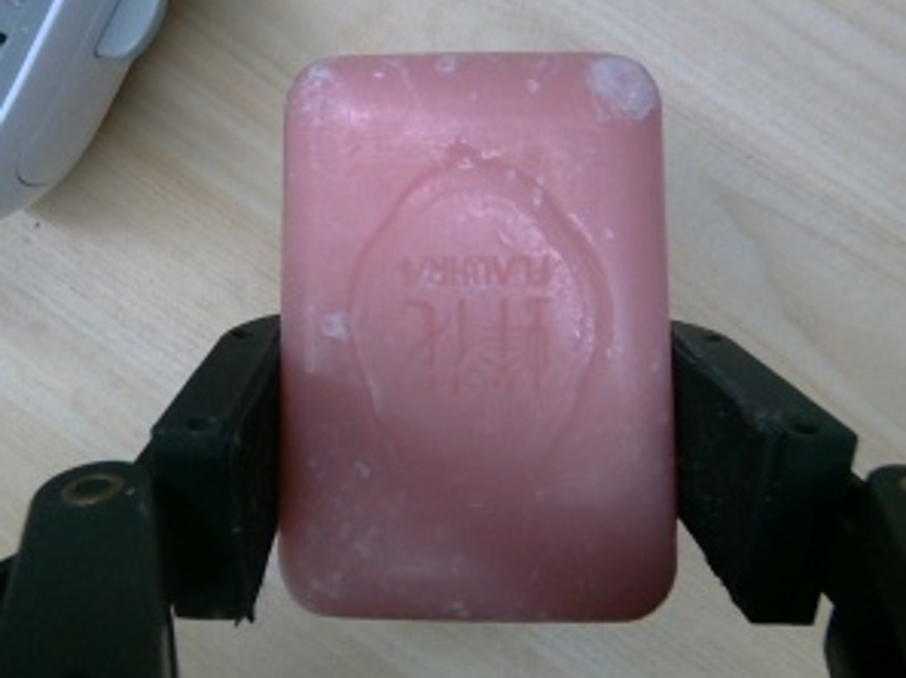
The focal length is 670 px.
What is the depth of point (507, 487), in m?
0.08
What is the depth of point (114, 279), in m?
0.18
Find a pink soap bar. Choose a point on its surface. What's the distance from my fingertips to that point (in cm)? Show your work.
Where the fingertips would meet: pixel (463, 362), depth ~ 11.2 cm
Pink soap bar: pixel (480, 508), depth ~ 8.4 cm
Forward = object depth - fingertip depth = 8.4 - 11.2 = -2.8 cm
Right of the fingertips ~ 0.0 cm
Down from the fingertips ~ 1.7 cm
Total distance = sqrt(forward**2 + right**2 + down**2) = sqrt((-2.8)**2 + 0.0**2 + 1.7**2) = 3.3 cm
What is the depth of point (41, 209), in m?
0.18
